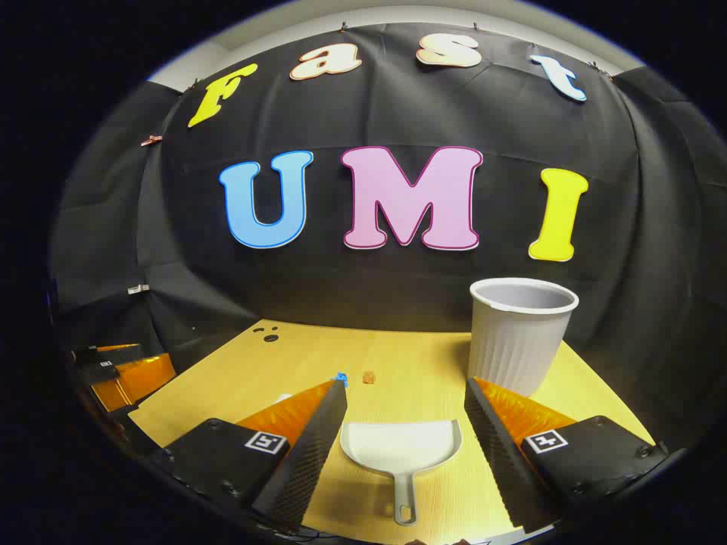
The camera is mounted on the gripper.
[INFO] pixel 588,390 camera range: 30.7 centimetres
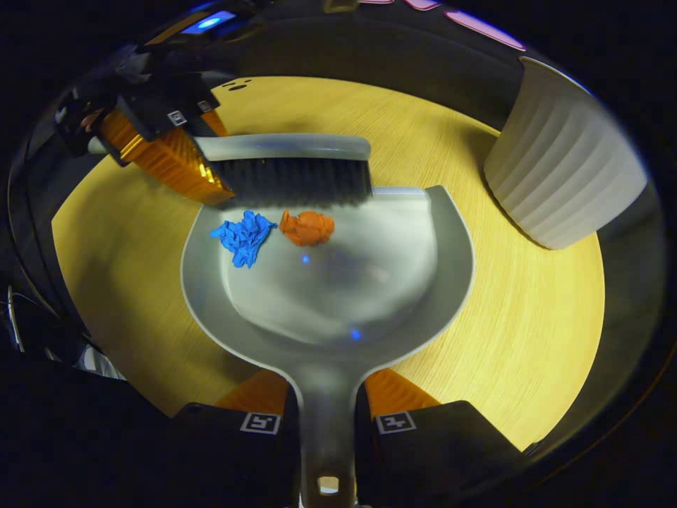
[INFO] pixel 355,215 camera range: 18.1 centimetres
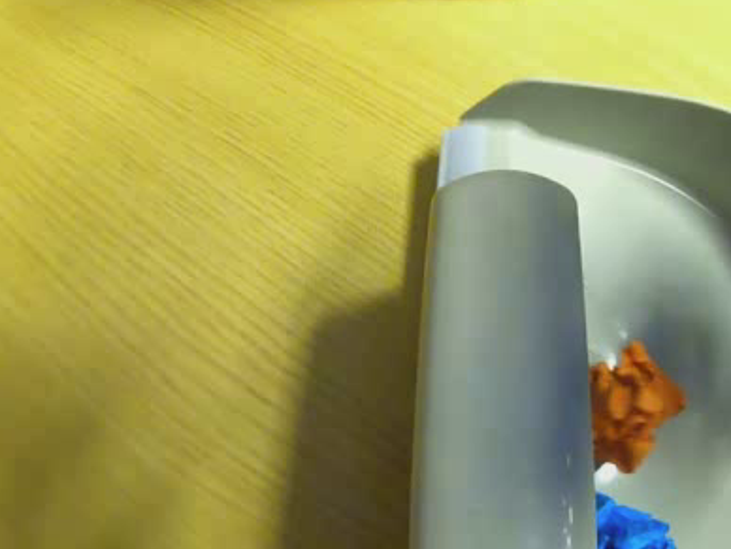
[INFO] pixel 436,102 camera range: 25.2 centimetres
